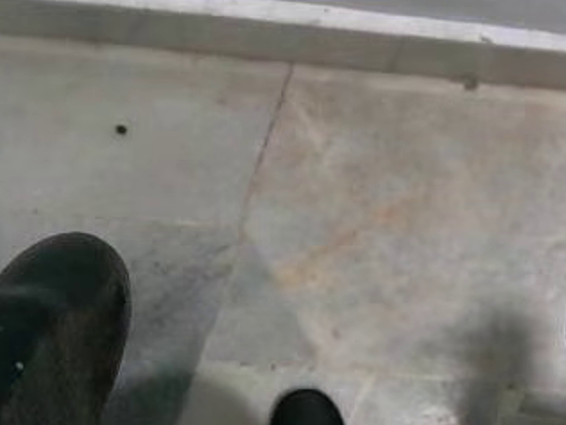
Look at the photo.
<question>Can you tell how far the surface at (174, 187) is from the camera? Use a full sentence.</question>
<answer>The distance between the lens and the surface at (174, 187) is 698 millimetres.</answer>
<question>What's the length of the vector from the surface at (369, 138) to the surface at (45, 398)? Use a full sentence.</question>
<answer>The estimated distance from the surface at (45, 398) to the surface at (369, 138) is 653 millimetres.</answer>
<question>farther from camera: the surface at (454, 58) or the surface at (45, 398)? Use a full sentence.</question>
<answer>From the camera's viewpoint, the farther of the surface at (454, 58) and the surface at (45, 398) is the surface at (454, 58).</answer>
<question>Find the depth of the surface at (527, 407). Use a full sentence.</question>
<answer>Relative to the camera, the surface at (527, 407) sits at a depth of 661 millimetres.</answer>
